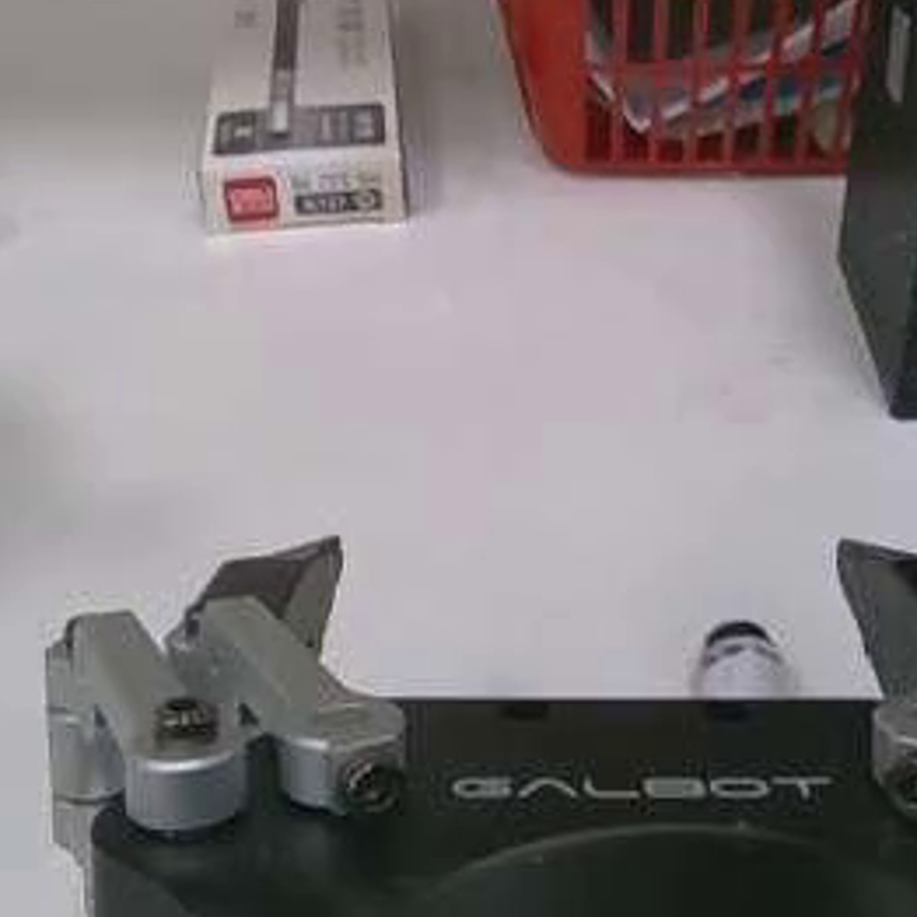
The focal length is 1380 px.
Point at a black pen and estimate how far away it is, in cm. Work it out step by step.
Position in the image: (736, 649)
Edges: (698, 659), (785, 659)
Apparent size = 785 − 698 = 87 px
Real size ≈ 1.7 cm
Depth = focal length × real size / apparent size = 1380 × 1.7 / 87 = 27.0 cm
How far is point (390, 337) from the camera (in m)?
0.35
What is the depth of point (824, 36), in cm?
38.3
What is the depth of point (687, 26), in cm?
38.0
